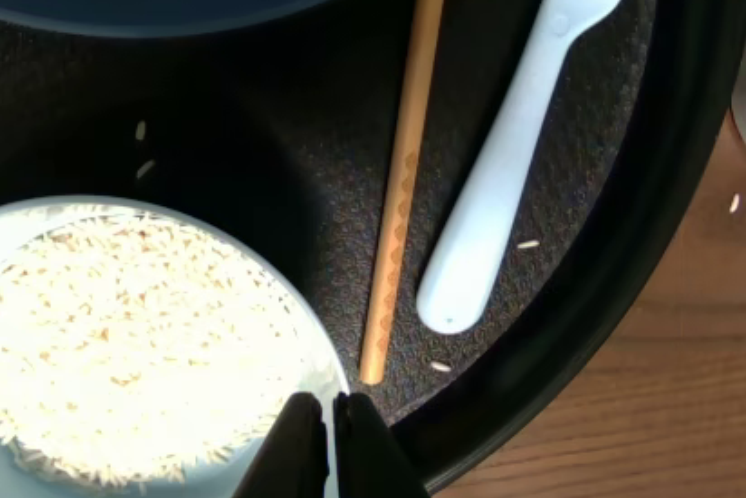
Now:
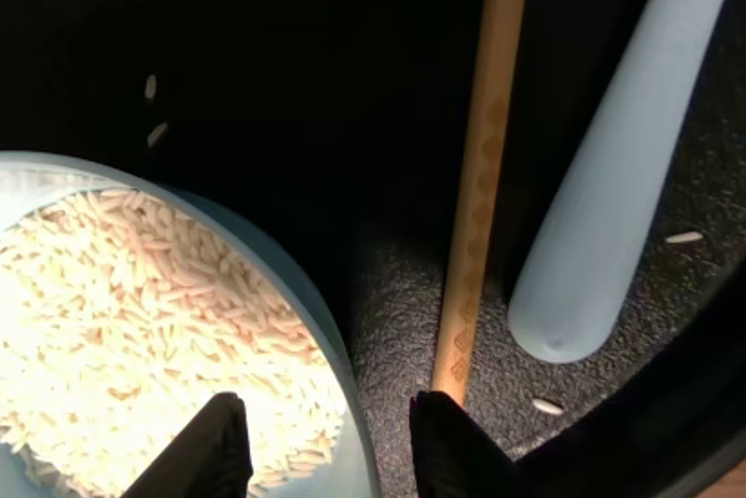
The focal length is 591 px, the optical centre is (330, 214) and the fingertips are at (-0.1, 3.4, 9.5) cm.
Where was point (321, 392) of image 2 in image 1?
[283, 367]
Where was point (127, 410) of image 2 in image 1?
[127, 394]
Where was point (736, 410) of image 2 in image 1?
[559, 357]
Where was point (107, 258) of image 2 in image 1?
[114, 271]
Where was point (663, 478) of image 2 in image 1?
[511, 411]
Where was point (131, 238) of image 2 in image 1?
[136, 254]
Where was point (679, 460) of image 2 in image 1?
[522, 397]
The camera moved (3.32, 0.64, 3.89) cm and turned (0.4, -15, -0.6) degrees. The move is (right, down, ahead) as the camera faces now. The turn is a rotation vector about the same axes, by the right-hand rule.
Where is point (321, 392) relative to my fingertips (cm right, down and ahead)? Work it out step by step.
Same point in image 1: (283, 367)
Lens distortion: small
With the camera's turn undone = (283, 367) rotated by (-0.4, 15, 0.6) degrees = (437, 374)
Disparity in x = 437 - 321 = 116 px
Pixels from centre = 437 - 330 = 107 px
Depth = (focal length * move right - pixels from centre * move ahead) / disparity = (591 * 3.32 - 107 * 3.89) / 116 = (1962.12 - 416.23) / 116 = 1545.89 / 116 = 13.3 cm
Right of the camera = (x - centre x) * depth / focal length = (321 - 330) * 13.3 / 591 = -0.2 cm
Down from the camera = (y - centre y) * depth / focal length = (392 - 214) * 13.3 / 591 = 4.0 cm
From the fingertips = (right, down, depth) - fingertips = (-0.2, 4.0, 13.3) - (-0.1, 3.4, 9.5) = (-0.1, 0.6, 3.8) cm
Would closing now pinch that exact spot? no
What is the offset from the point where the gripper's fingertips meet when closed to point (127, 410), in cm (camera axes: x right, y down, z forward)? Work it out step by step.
Same point in image 1: (127, 394)
Lens distortion: small
With the camera's turn undone = (127, 394) rotated by (-0.4, 15, 0.6) degrees = (287, 388)
Disparity in x = 287 - 127 = 160 px
Pixels from centre = 287 - 330 = -43 px
Depth = (focal length * move right - pixels from centre * move ahead) / disparity = (591 * 3.32 - (-43) * 3.89) / 160 = (1962.12 - (-167.27)) / 160 = 2129.39 / 160 = 13.3 cm
Right of the camera = (x - centre x) * depth / focal length = (127 - 330) * 13.3 / 591 = -4.6 cm
Down from the camera = (y - centre y) * depth / focal length = (410 - 214) * 13.3 / 591 = 4.4 cm
From the fingertips = (right, down, depth) - fingertips = (-4.6, 4.4, 13.3) - (-0.1, 3.4, 9.5) = (-4.5, 1.0, 3.8) cm
Would closing now pinch that exact spot? no
